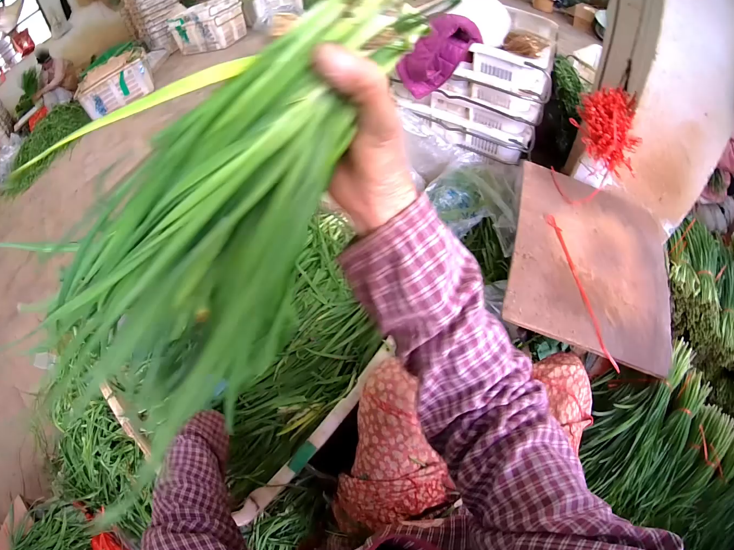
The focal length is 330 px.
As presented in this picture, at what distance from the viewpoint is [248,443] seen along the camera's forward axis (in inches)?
19.51

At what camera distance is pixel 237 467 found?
474 millimetres

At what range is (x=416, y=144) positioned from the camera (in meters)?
1.121

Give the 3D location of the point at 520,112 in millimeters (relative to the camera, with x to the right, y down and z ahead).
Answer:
(581, -565, 1015)

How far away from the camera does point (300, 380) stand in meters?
0.580

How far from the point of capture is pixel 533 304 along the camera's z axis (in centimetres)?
63.1

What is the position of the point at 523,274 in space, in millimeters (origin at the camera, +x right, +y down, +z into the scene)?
(347, 2, 678)

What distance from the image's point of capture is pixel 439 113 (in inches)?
44.17

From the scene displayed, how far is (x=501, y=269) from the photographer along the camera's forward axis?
36.96 inches

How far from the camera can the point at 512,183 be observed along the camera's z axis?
3.310 ft

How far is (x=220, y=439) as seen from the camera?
0.484 meters
